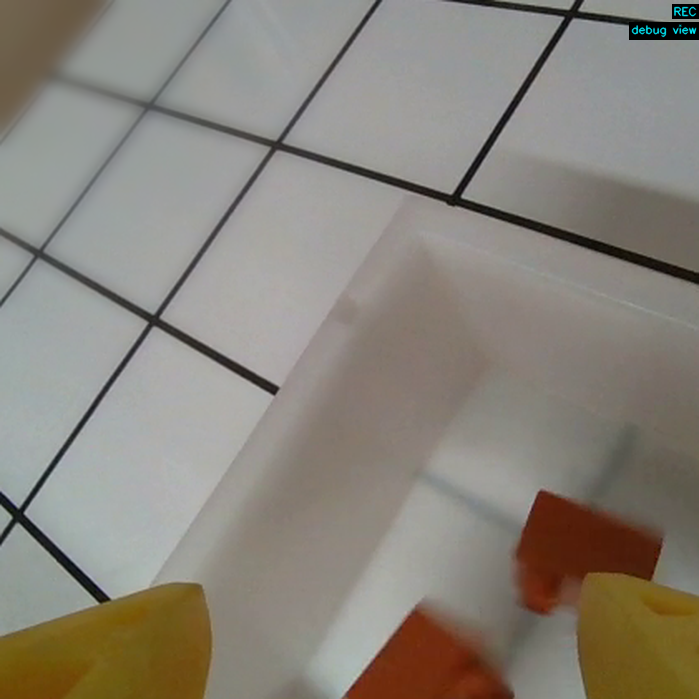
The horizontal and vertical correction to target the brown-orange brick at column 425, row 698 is 10 millimetres to the right and 67 millimetres down.
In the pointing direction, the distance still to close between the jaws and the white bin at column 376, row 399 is 83 millimetres.
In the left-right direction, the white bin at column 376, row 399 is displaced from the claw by 2 millimetres to the left.
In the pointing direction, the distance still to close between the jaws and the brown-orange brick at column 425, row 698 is 37 millimetres.
